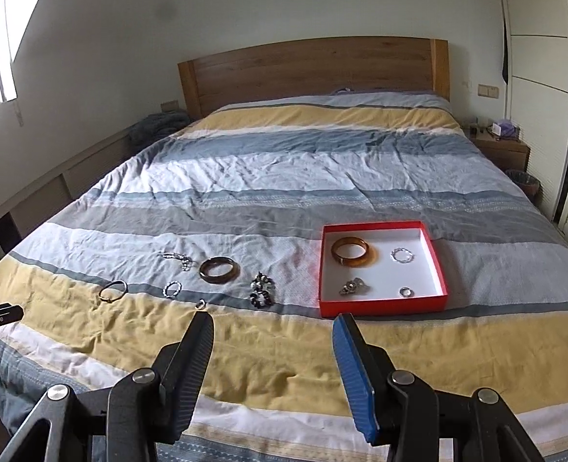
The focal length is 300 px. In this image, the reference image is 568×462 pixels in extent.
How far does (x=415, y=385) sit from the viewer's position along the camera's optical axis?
72mm

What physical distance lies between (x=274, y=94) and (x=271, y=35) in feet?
1.405

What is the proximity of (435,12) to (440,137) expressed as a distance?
104.9 cm

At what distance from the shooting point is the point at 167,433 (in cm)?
5.9

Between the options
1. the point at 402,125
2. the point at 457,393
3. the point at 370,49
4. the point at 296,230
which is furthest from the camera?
the point at 370,49

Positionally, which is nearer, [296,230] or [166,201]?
[296,230]

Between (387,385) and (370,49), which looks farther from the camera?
(370,49)

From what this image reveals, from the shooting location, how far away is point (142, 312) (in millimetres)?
498

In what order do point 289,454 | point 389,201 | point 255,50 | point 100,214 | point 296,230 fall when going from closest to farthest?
point 289,454
point 296,230
point 389,201
point 100,214
point 255,50

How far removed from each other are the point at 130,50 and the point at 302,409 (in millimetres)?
2560

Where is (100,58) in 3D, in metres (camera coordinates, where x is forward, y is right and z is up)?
(1.571, -1.283, 1.245)

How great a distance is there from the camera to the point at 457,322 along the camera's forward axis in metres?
0.393

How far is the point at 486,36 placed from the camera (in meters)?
1.356

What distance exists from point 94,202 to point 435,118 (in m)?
1.645

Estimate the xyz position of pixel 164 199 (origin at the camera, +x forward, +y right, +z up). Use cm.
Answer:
(91.9, -38.6, 10.4)

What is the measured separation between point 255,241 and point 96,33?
2080mm

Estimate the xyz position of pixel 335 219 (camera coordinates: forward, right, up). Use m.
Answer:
(0.693, 0.119, 0.027)

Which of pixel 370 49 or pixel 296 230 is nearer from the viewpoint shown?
pixel 296 230

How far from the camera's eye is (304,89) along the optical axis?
1.830 metres

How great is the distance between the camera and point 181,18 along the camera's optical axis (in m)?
1.701

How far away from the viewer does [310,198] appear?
0.806 meters

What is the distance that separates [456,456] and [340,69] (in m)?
2.015

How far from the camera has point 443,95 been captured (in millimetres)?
1613
